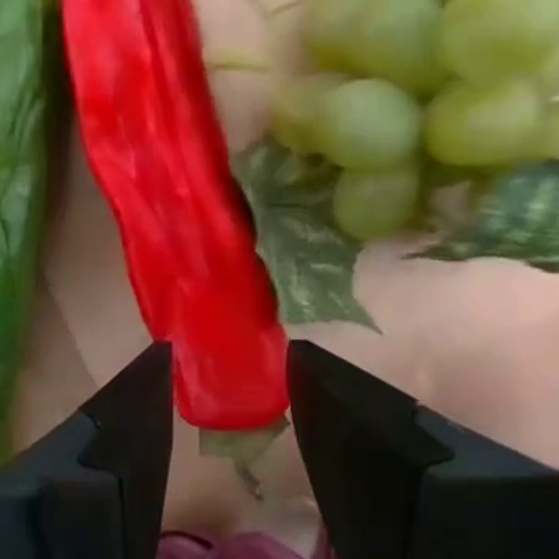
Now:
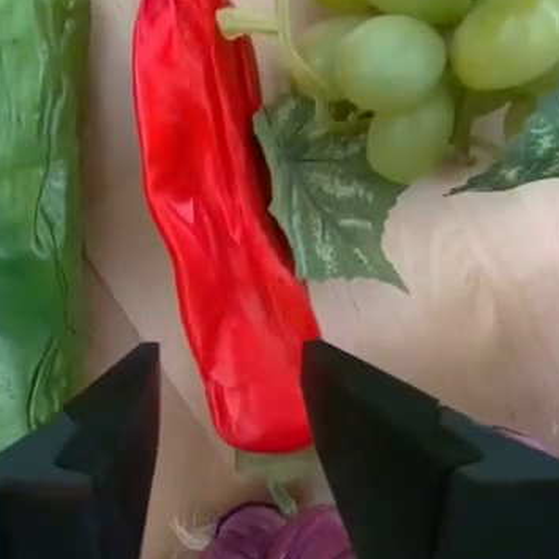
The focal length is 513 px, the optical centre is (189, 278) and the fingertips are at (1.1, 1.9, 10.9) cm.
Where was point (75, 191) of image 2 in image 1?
[38, 202]
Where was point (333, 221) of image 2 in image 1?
[307, 266]
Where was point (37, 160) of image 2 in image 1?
[3, 162]
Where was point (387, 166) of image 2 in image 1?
[353, 222]
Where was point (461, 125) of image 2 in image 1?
[424, 194]
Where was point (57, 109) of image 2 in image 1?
[33, 113]
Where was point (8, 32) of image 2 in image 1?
out of view
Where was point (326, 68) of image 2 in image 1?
[309, 121]
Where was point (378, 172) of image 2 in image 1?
[343, 227]
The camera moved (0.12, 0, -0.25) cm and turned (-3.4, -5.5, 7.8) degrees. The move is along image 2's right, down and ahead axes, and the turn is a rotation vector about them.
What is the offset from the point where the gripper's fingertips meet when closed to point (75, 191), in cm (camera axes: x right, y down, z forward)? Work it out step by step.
In image 1: (38, 202)
Lens distortion: small
Without the rotation = (38, 202) rotated by (3.4, 5.5, -7.8) degrees = (78, 191)
Shift in x = 78 − 75 = 3 px, too small to triangulate
Depth ≈ 11.6 cm
Right of the camera = (x − centre x) × depth ÷ focal length = (75 − 189) × 11.6 ÷ 513 = -2.6 cm
Down from the camera = (y − centre y) × depth ÷ focal length = (191 − 278) × 11.6 ÷ 513 = -2.0 cm
Offset = (right, down, depth) − fingertips = (-2.6, -2.0, 11.6) − (1.1, 1.9, 10.9) = (-3.7, -3.9, 0.7) cm
If I closed now, would that point be between the fingertips? no
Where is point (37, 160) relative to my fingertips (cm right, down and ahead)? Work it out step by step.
In image 1: (3, 162)
Lens distortion: small
Without the rotation = (3, 162) rotated by (3.4, 5.5, -7.8) degrees = (39, 156)
Shift in y = 156 − 160 = -4 px, too small to triangulate
Depth ≈ 10.6 cm
Right of the camera = (x − centre x) × depth ÷ focal length = (37 − 189) × 10.6 ÷ 513 = -3.1 cm
Down from the camera = (y − centre y) × depth ÷ focal length = (160 − 278) × 10.6 ÷ 513 = -2.4 cm
Offset = (right, down, depth) − fingertips = (-3.1, -2.4, 10.6) − (1.1, 1.9, 10.9) = (-4.2, -4.3, -0.3) cm
If I closed now, would that point be between the fingertips? no
